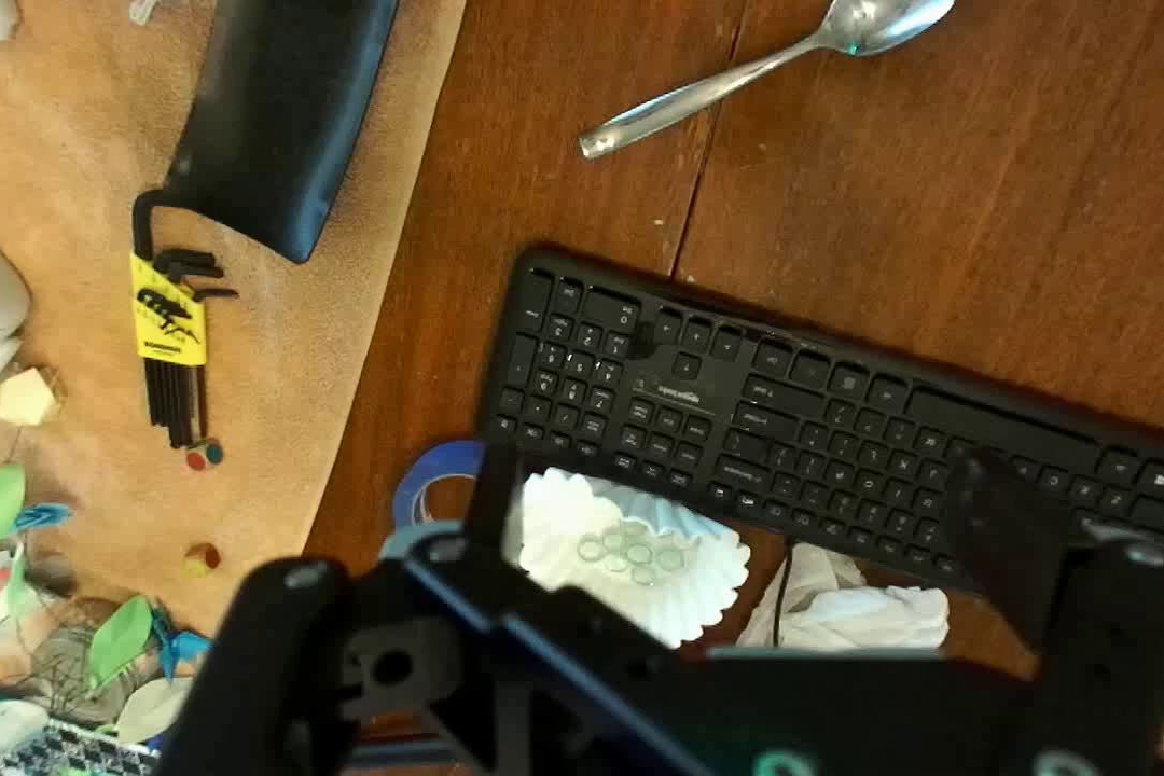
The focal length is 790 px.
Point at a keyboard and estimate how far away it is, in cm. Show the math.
Location: (799, 429)
Edges: (826, 546), (885, 350)
Apparent span = √((885 - 826)² + (546 - 350)²) = 205 px
Physical span ≈ 13.5 cm
Depth = focal length × physical span / apparent span = 790 × 13.5 / 205 = 52.0 cm
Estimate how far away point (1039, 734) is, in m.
0.07
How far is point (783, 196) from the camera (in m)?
0.46
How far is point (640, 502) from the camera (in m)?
0.53
